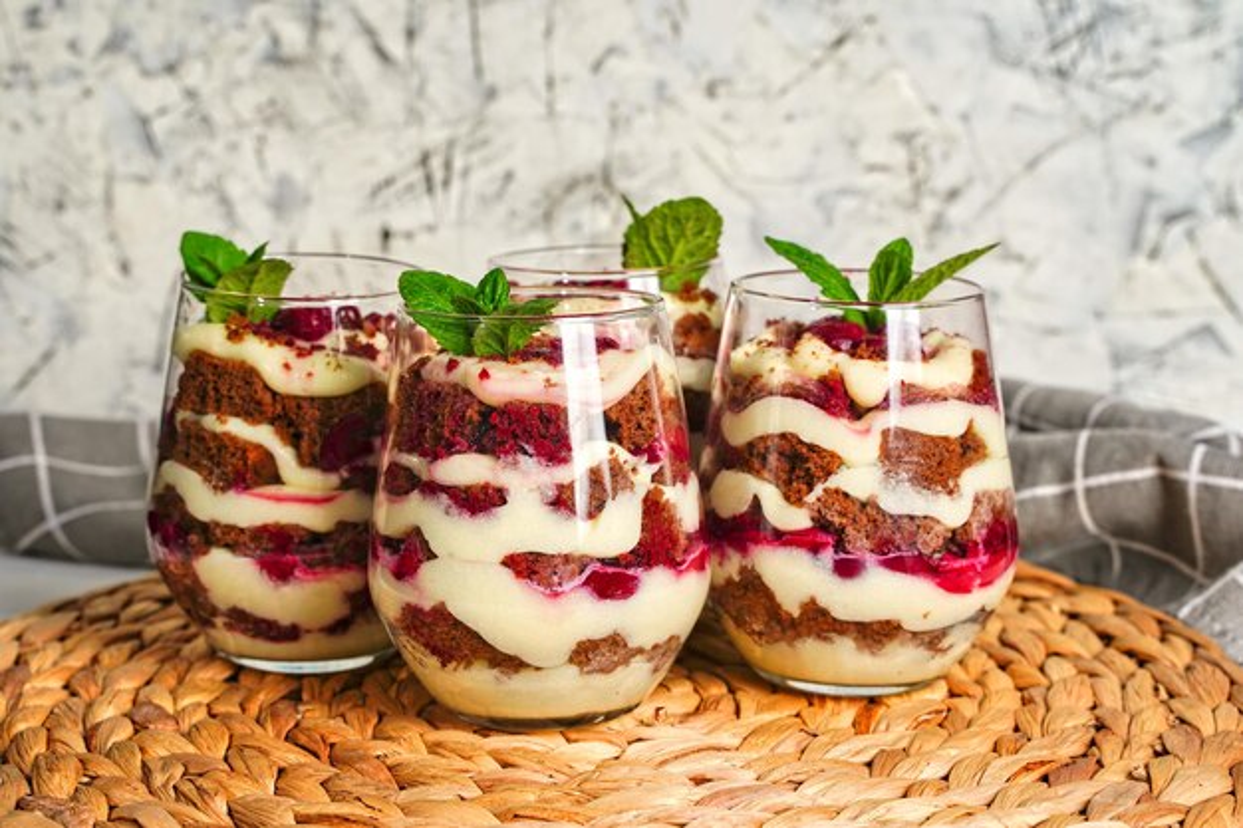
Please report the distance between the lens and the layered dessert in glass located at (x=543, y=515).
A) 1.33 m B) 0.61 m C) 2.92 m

B

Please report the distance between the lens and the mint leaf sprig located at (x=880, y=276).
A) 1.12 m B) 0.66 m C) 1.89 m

B

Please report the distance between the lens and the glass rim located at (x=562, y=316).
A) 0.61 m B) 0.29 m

A

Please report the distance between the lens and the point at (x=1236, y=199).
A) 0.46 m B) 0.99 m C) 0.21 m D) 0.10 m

B

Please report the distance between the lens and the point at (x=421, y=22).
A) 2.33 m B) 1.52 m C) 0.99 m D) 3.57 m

C

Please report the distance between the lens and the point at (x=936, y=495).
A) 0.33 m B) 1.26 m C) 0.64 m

C

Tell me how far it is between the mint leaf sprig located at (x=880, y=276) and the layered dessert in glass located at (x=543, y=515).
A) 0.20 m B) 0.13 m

B

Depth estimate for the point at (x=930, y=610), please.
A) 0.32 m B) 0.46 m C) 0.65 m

C

